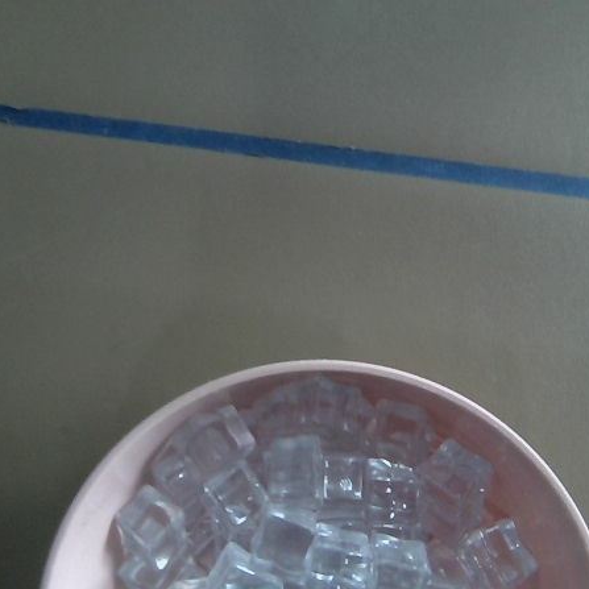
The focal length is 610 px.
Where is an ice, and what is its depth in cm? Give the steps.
Pixel: (339, 560)
Edges: (306, 557), (371, 561)
Apparent size = √((371 - 306)² + (561 - 557)²) = 65 px
Physical size ≈ 2.6 cm
Distance = focal length × physical size / apparent size = 610 × 2.6 / 65 = 24.4 cm
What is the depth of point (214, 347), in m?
0.313
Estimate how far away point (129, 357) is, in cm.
31.4
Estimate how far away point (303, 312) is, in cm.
31.2
